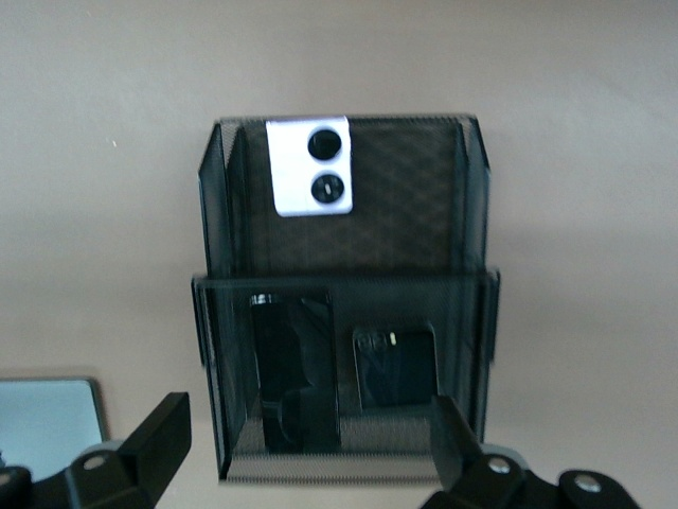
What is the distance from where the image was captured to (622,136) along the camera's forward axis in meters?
0.443

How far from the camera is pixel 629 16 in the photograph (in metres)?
0.416

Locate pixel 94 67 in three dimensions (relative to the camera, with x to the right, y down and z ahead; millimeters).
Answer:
(-269, -205, 441)

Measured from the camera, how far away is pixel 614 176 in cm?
45.3

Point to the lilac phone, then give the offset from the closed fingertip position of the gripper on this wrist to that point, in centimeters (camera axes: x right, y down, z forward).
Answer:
(310, 165), offset (-1.7, -14.2, 21.0)

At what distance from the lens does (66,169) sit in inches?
18.41

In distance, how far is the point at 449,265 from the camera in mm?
484

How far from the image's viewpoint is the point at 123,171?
46.7 cm

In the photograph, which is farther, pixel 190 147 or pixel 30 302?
pixel 30 302

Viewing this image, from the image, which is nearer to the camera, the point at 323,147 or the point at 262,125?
the point at 323,147

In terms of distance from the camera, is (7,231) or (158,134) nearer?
(158,134)

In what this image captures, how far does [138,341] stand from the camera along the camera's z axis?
51.6cm

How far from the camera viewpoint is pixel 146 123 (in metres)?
0.454

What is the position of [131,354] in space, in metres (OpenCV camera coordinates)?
(-0.268, 0.126, 0.520)

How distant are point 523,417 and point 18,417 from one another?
666 mm

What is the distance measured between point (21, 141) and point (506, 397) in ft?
2.149

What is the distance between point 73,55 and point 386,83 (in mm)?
339

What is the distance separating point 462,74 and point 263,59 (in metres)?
0.213
